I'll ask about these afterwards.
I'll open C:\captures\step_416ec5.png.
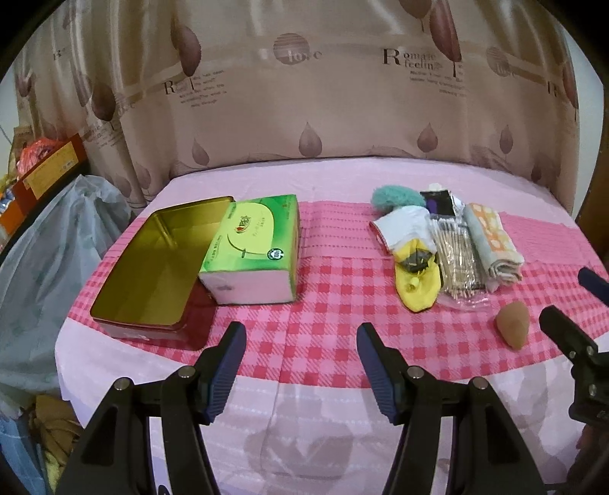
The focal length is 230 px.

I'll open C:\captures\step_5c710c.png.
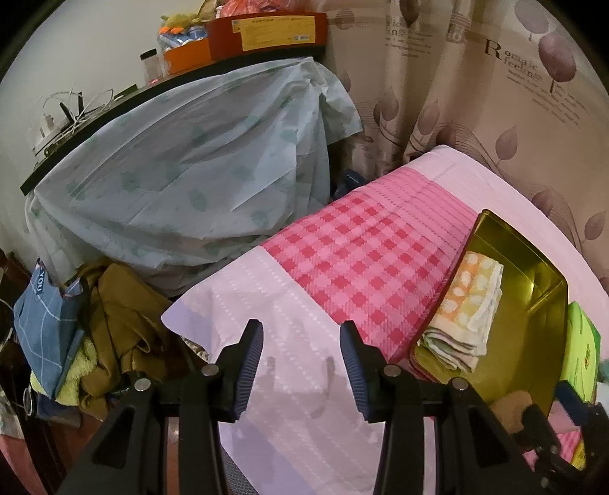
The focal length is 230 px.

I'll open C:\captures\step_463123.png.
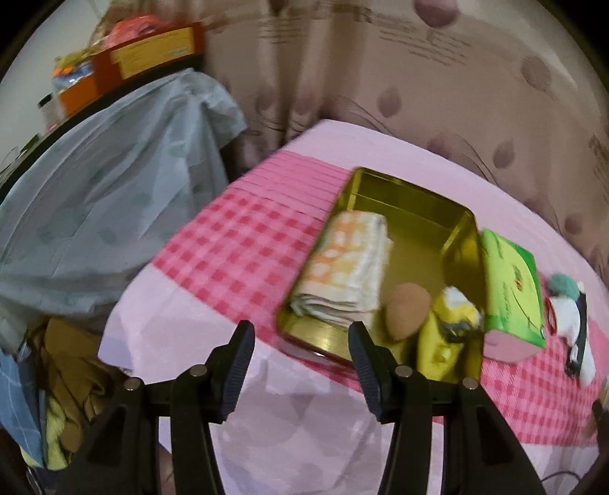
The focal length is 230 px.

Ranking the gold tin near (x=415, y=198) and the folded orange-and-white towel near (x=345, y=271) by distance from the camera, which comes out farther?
Comparing the gold tin near (x=415, y=198) with the folded orange-and-white towel near (x=345, y=271), the object at greater depth is the gold tin.
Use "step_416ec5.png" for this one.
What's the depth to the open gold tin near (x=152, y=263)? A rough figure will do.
The distance between the lens and the open gold tin near (x=152, y=263) is 346 millimeters.
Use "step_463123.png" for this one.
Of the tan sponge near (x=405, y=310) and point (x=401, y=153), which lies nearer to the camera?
Depth-wise, of the tan sponge near (x=405, y=310) and point (x=401, y=153), the nearer is the tan sponge near (x=405, y=310).
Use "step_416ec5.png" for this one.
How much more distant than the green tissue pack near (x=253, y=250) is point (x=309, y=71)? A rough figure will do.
Subtracting the depth of the green tissue pack near (x=253, y=250) from that of point (x=309, y=71) gives 166 millimeters.
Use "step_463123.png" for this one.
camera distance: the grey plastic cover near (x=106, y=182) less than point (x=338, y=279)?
No.
